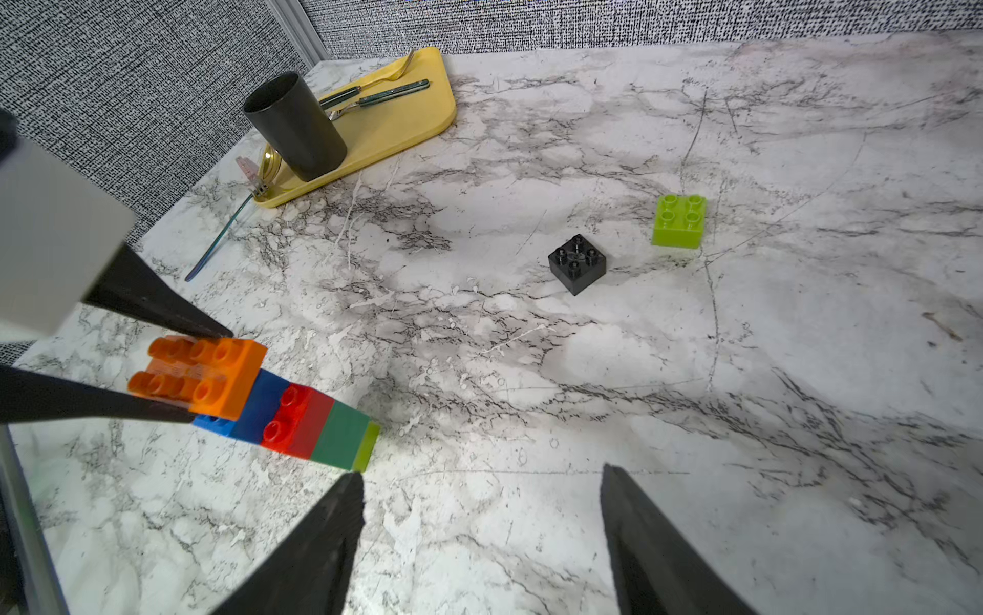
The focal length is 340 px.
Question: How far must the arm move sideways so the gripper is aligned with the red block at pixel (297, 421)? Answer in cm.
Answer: 9.5 centimeters left

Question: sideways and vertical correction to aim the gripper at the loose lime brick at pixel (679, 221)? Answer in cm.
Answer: 14.7 centimeters right, then 2.1 centimeters up

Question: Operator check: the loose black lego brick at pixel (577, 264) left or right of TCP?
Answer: Right

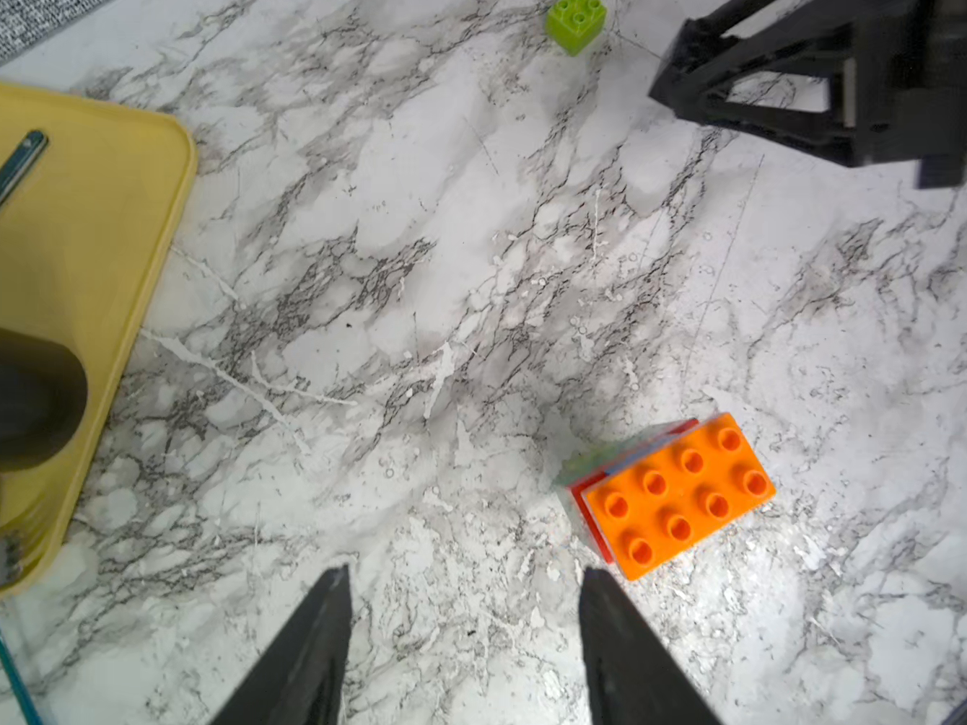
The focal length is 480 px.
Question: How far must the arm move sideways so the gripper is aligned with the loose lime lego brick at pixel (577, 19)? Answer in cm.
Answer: 8.5 centimeters right

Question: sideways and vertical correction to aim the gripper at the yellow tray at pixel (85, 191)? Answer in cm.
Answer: 25.4 centimeters left, then 1.1 centimeters up

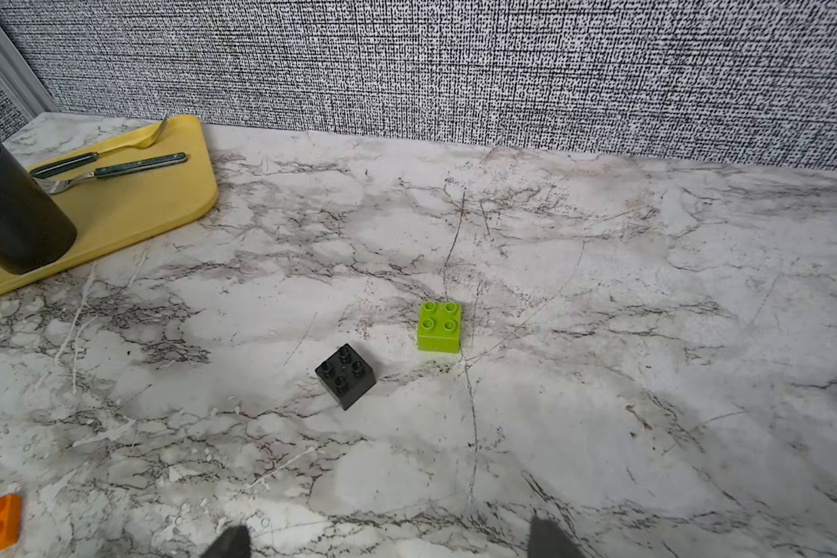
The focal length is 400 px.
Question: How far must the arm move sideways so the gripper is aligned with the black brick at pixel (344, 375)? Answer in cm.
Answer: 3.3 centimeters left

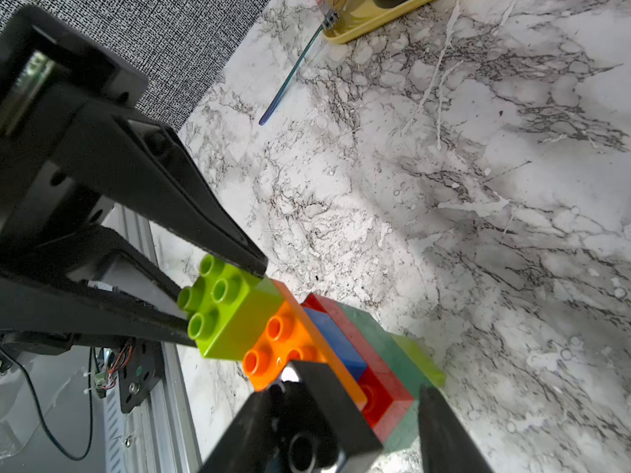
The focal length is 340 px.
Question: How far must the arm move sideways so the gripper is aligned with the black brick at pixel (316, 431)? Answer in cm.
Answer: 0.7 centimeters left

